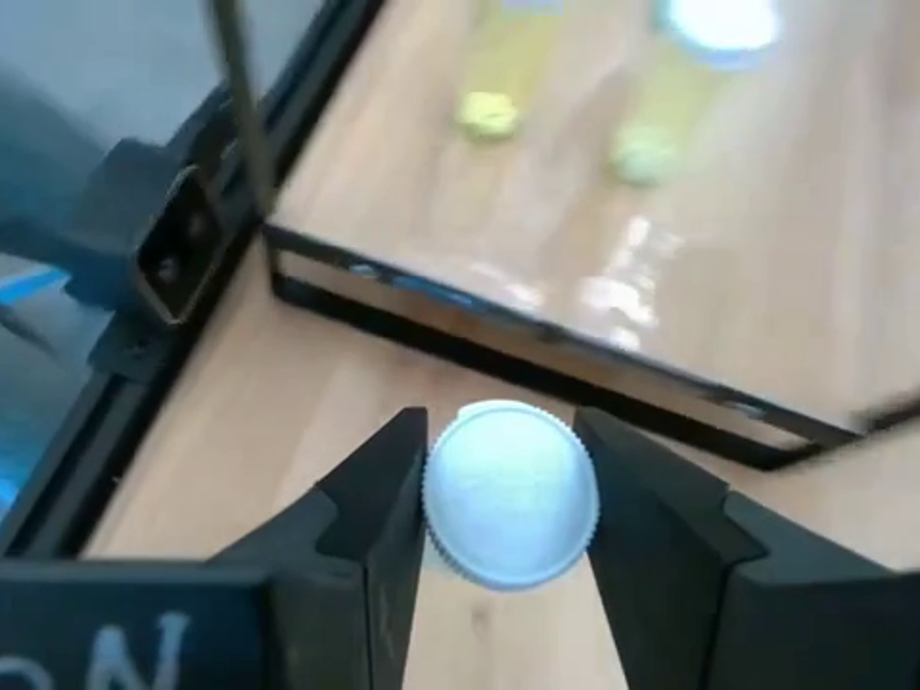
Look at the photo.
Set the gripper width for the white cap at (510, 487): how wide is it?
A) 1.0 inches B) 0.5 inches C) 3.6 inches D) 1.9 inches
A
